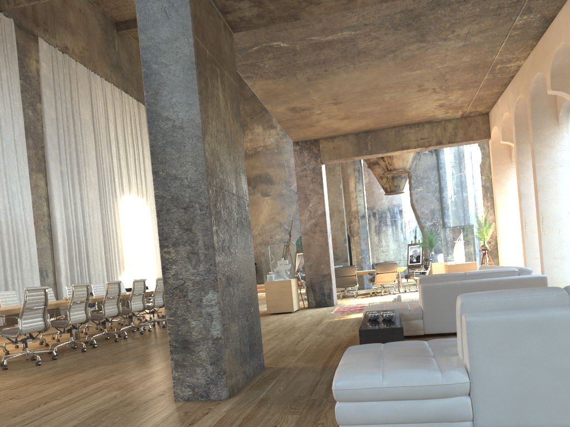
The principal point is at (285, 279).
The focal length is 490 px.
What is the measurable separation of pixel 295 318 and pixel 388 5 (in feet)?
18.0

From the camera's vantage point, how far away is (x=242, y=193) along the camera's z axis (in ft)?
15.0

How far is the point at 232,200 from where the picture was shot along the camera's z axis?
423cm

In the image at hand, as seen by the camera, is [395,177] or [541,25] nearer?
[541,25]

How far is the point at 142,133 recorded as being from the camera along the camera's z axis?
20.7 metres

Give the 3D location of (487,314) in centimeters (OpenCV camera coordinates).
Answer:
(101, 17, 243)

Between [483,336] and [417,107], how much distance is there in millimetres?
8111

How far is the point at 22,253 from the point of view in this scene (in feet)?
43.8

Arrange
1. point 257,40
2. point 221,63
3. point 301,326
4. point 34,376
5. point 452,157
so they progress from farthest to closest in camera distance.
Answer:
point 452,157 > point 301,326 > point 257,40 > point 34,376 > point 221,63

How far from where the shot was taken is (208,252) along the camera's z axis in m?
3.69

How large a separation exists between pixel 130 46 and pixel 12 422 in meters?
21.0

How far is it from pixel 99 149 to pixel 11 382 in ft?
46.0

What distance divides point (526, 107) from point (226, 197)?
6.77 meters

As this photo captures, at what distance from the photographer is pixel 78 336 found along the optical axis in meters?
8.72

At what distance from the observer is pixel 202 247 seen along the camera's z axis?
3.70 meters

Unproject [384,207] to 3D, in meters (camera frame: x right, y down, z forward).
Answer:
(4.88, -3.54, 24.04)

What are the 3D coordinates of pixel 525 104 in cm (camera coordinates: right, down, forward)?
(412, -301, 840)

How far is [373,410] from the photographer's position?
252 cm

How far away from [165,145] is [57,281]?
41.6 feet

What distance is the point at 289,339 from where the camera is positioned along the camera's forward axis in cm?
659

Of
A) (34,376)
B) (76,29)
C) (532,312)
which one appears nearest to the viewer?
(532,312)

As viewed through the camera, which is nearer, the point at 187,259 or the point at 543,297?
the point at 543,297

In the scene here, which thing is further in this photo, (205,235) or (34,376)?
(34,376)
